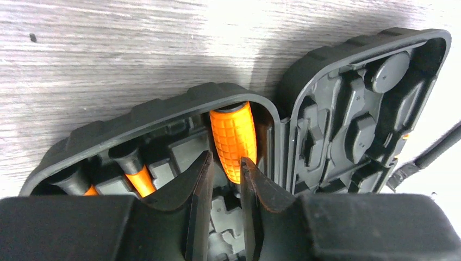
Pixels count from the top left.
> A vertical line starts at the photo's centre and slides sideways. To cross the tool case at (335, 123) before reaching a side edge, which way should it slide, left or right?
Right.
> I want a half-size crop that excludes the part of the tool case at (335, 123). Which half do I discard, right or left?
Right.
